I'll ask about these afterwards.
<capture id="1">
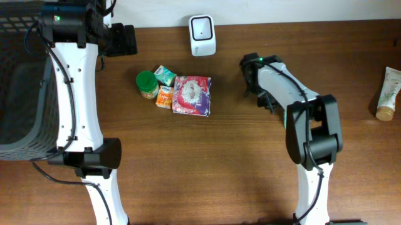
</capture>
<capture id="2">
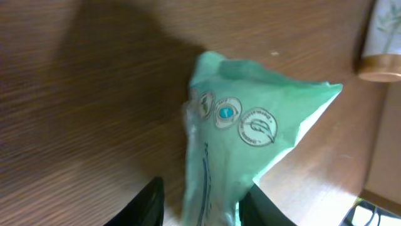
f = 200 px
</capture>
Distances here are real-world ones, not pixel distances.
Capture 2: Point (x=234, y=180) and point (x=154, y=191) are 30mm apart.
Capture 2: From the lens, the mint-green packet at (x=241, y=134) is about 79mm away.
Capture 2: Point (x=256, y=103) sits 81mm from the camera.
